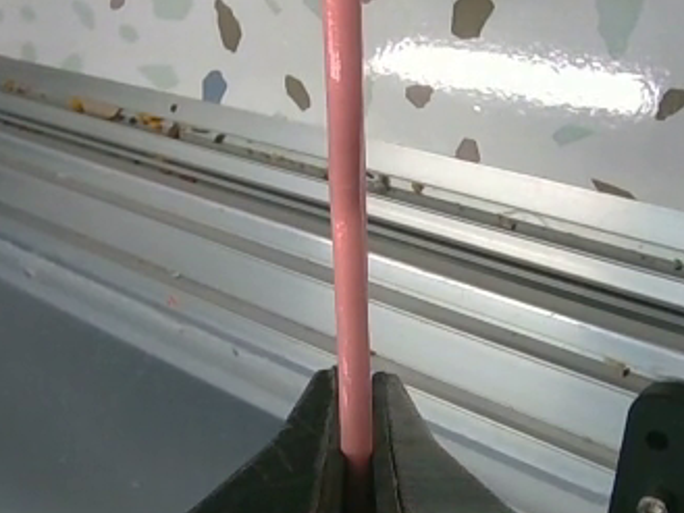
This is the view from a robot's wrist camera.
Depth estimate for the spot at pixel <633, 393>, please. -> 0.244 m.
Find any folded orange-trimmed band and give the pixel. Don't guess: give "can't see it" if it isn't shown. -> can't see it
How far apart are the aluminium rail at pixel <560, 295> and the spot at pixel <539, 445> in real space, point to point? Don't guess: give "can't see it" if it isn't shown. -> 0.053 m.
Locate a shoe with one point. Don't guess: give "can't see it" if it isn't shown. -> can't see it
